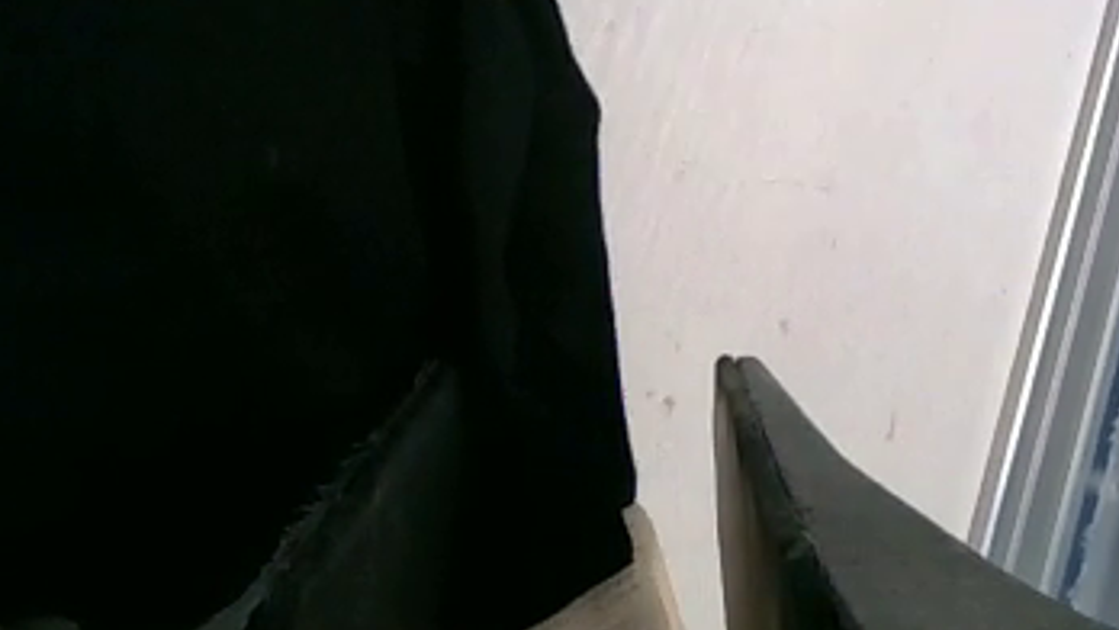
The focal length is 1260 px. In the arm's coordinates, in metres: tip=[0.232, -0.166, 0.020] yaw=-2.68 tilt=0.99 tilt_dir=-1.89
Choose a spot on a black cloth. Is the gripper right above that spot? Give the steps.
Black cloth: pixel (194, 152)
Spot straight below the gripper: (582, 376)
Error right in the image ≈ -0.044 m
Error up in the image ≈ 0.032 m
Image right, in the arm's axes = (cos(yaw), sin(yaw)) = (cos(-2.68), sin(-2.68)) = (-0.895, -0.445)
Image up, in the arm's axes = (-sin(yaw), cos(yaw)) = (0.445, -0.895)
Move = error right · image right + error up · image up = -0.044 · (-0.895, -0.445) + 0.032 · (0.445, -0.895) = (0.054, -0.009) m
New position = tip + move = (0.232, -0.166) + (0.054, -0.009) = (0.286, -0.175) m
Length of the move = √(0.054² + (-0.009)²) = 0.055 m
Lined up (within 0.02 m)? 0.055 ≥ 0.02, so no
